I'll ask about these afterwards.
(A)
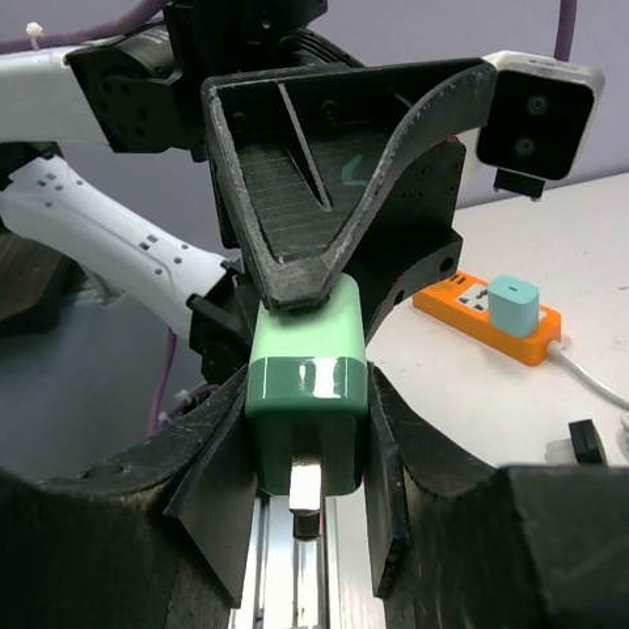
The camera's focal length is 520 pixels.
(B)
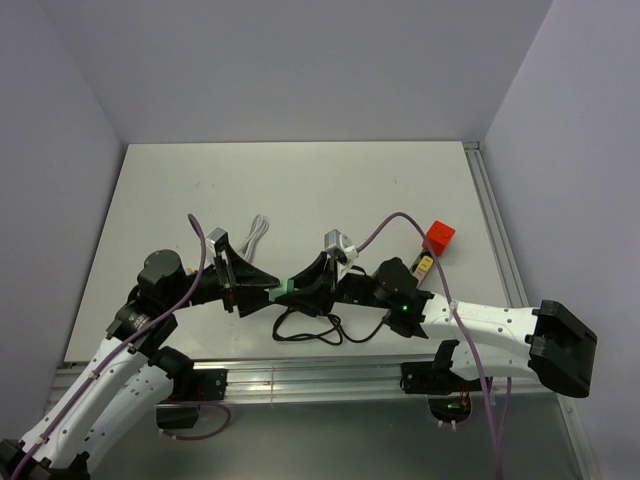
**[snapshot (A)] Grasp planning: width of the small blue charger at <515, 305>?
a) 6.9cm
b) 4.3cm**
b)

